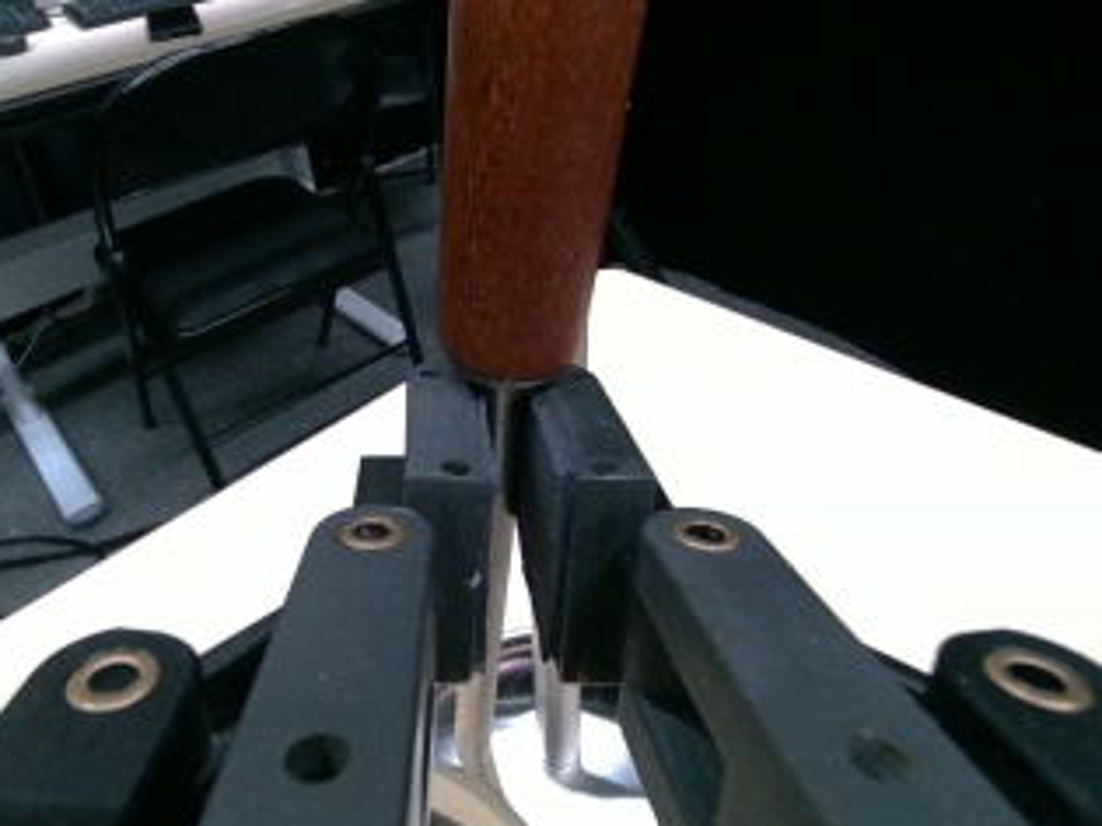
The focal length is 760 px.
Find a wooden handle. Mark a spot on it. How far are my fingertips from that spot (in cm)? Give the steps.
Where the fingertips would meet: pixel (512, 433), depth ≈ 11.2 cm
Wooden handle: pixel (540, 50), depth ≈ 7.6 cm
Ahead = object depth − fingertip depth = 7.6 − 11.2 = -3.6 cm
Right of the fingertips ≈ 0.0 cm
Down from the fingertips ≈ -3.9 cm
Straight-line distance = √(ahead² + right² + down²) = √((-3.6)² + 0.0² + (-3.9)²) = 5.3 cm
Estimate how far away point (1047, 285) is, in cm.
92.4
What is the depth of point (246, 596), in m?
0.43
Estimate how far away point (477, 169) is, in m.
0.08
